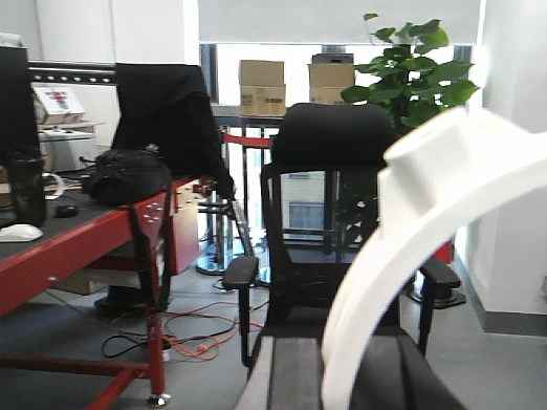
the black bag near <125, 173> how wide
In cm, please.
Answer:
17.0 cm.
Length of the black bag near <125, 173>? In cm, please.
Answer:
27.5 cm.
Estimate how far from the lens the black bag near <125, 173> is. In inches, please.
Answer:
62.9 in.
